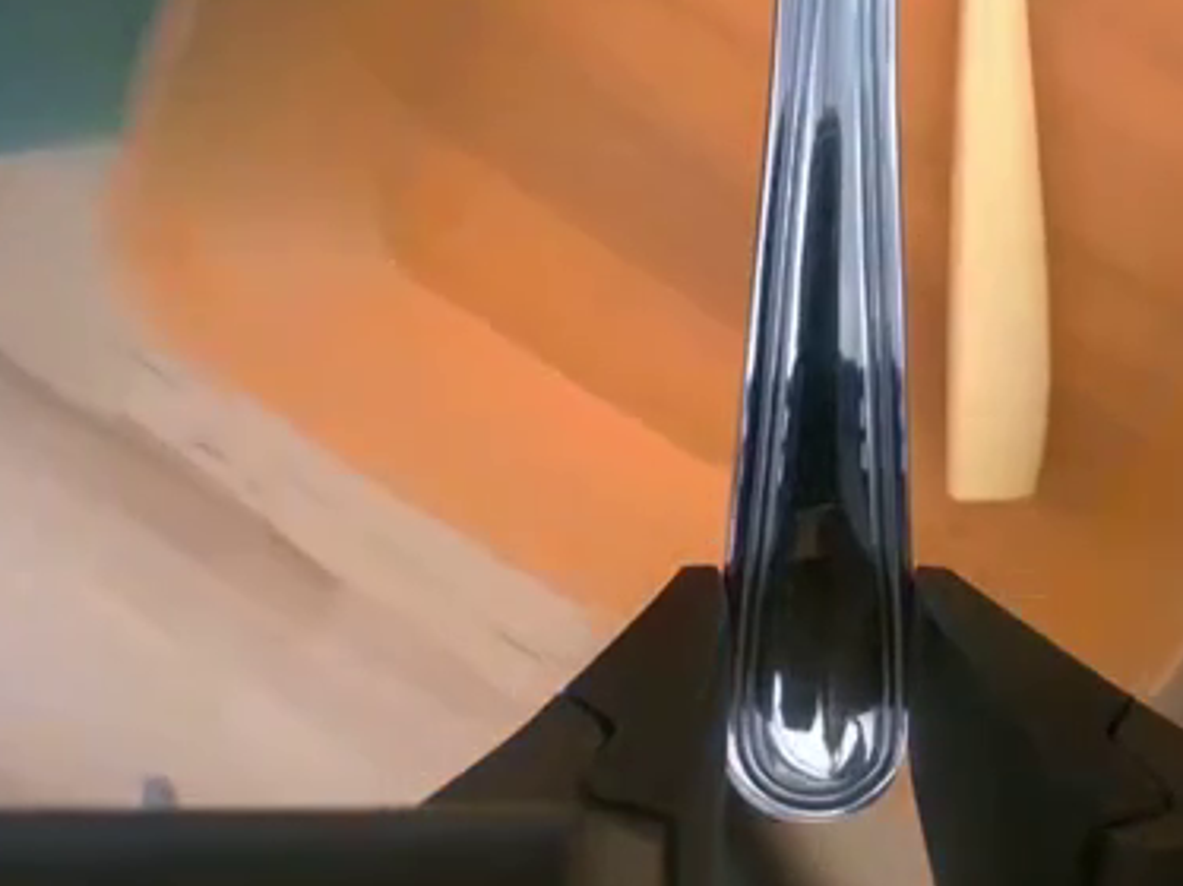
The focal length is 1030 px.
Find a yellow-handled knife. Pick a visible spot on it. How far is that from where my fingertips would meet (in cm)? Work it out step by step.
Where the fingertips would meet: at (833, 611), depth ≈ 10.9 cm
Yellow-handled knife: at (1001, 210), depth ≈ 19.7 cm
Forward = object depth - fingertip depth = 19.7 - 10.9 = 8.8 cm
Right of the fingertips ≈ 4.1 cm
Down from the fingertips ≈ -6.2 cm
Straight-line distance = sqrt(forward^2 + right^2 + down^2) = sqrt(8.8^2 + 4.1^2 + (-6.2)^2) = 11.5 cm
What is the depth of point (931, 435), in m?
0.22
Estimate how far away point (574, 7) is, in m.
0.21
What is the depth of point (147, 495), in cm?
27.3
